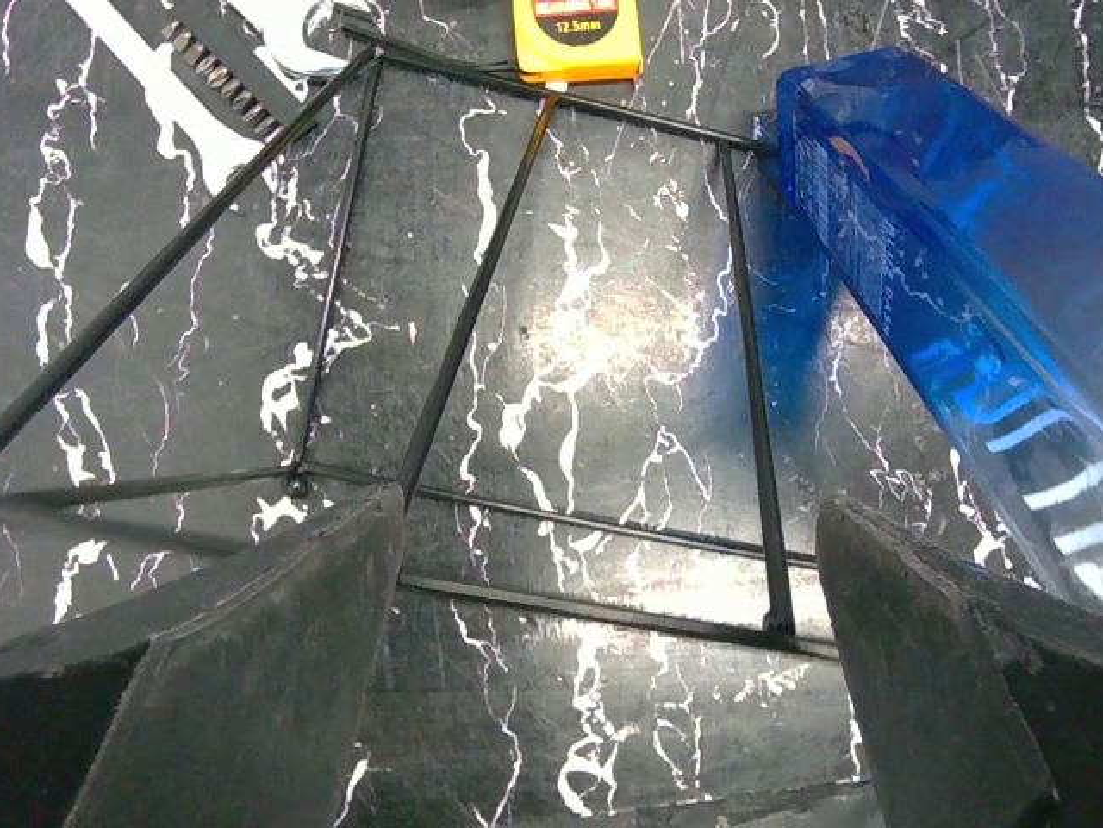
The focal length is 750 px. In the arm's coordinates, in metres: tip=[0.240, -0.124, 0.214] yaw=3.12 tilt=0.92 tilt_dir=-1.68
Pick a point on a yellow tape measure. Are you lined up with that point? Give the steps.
Yellow tape measure: pixel (578, 35)
Going straight down, the gripper lands at: (561, 476)
Offset right in the picture: about 0.006 m
Offset up in the picture: about 0.200 m
Picture right, in the arm's axes = (cos(yaw), sin(yaw)) = (cos(3.12), sin(3.12)) = (-1.000, 0.022)
Picture up, in the arm's axes = (-sin(yaw), cos(yaw)) = (-0.022, -1.000)
Move = offset right * picture right + offset up * picture up = 0.006 * (-1.000, 0.022) + 0.200 * (-0.022, -1.000) = (-0.010, -0.200) m
New position = tip + move = (0.240, -0.124) + (-0.010, -0.200) = (0.230, -0.324) m
Length of the move = sqrt((-0.010)^2 + (-0.200)^2) = 0.200 m
Lined up (within 0.02 m)? 0.200 >= 0.02, so no
